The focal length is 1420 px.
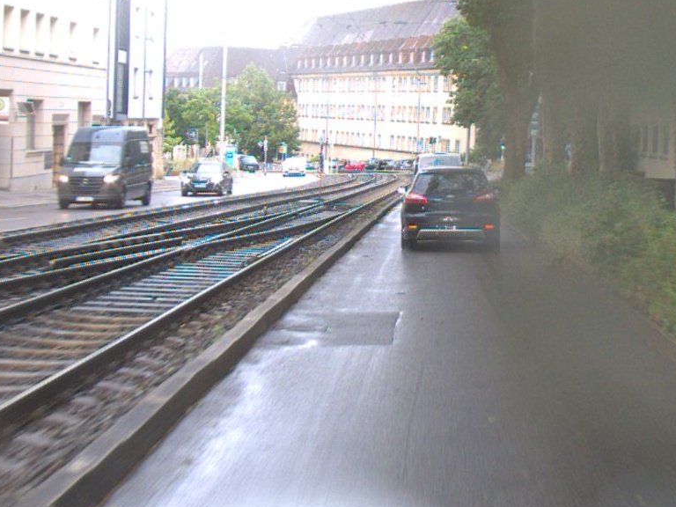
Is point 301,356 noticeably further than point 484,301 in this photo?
No

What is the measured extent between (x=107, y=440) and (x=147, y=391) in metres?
1.62

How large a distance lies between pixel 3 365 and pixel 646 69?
4493 cm

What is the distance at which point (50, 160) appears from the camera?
5976cm

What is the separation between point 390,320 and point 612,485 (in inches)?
271

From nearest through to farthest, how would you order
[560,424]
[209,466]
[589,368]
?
[209,466]
[560,424]
[589,368]

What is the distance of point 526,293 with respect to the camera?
1593cm

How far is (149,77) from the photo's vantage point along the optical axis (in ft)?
263

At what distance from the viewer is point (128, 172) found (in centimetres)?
4665

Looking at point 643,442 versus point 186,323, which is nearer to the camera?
point 643,442

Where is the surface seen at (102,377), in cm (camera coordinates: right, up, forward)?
(-163, -82, 1020)

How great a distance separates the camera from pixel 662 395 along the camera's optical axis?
9.12 metres

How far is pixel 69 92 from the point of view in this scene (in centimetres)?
6245

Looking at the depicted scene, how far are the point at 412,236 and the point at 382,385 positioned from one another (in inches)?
609

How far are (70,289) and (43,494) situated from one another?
10.1 m

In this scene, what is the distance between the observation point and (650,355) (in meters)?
11.0

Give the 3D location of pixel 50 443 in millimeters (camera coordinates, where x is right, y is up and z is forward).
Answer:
(-1519, -954, 7812)

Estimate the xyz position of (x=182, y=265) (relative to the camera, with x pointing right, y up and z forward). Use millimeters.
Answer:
(-2286, -156, 21478)

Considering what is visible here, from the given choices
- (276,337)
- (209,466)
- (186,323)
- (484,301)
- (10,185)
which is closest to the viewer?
(209,466)

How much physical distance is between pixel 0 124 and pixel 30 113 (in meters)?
4.43

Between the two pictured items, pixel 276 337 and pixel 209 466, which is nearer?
pixel 209 466

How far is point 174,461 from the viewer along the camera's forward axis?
696cm

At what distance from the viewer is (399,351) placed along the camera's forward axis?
36.4ft
